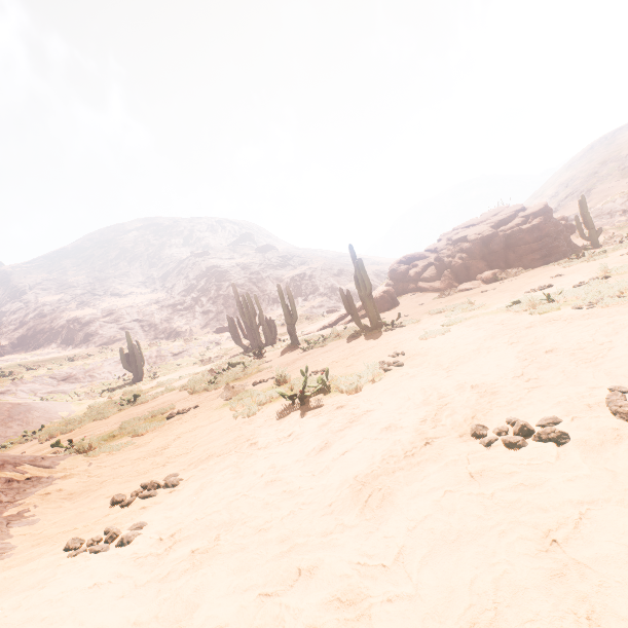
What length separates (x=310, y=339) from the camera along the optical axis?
18201 mm

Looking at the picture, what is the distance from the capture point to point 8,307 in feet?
221

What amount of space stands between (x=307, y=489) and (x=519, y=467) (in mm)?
1758

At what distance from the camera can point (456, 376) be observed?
4.85 meters

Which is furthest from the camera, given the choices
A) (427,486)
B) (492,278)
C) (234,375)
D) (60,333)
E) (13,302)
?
(13,302)

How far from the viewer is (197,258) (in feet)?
240

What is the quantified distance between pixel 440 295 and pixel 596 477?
17.5 meters

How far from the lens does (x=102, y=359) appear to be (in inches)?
1280

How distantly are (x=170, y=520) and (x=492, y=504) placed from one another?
9.40 feet

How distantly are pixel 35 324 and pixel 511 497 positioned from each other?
7688 cm

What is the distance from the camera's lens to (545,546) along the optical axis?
1712mm

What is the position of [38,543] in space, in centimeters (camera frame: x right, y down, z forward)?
(-272, 227, 329)

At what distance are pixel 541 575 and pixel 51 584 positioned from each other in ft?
10.4

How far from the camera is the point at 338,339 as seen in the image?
14897 millimetres

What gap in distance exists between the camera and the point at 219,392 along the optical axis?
10596 mm

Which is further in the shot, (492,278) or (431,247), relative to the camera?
(431,247)

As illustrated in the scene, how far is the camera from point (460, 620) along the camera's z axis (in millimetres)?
1479

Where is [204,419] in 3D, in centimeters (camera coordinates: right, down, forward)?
(-244, 236, 734)

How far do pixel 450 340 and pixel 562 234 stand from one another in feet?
72.4

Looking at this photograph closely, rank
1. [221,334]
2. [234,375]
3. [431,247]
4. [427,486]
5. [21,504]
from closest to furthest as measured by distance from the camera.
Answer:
[427,486] → [21,504] → [234,375] → [431,247] → [221,334]

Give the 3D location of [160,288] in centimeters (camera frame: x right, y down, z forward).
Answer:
(-3262, -540, 7082)

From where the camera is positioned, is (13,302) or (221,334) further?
(13,302)

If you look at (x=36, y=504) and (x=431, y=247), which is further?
(x=431, y=247)
